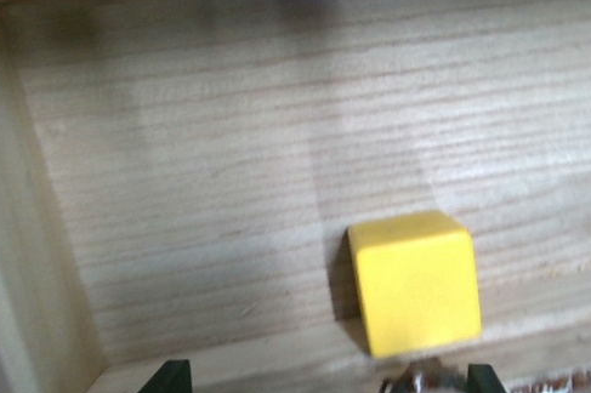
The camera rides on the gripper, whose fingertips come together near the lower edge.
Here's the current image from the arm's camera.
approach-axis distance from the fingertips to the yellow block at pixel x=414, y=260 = 36 mm.
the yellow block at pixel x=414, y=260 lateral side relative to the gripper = Right.
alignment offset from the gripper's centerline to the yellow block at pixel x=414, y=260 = 32 mm right / 33 mm up.
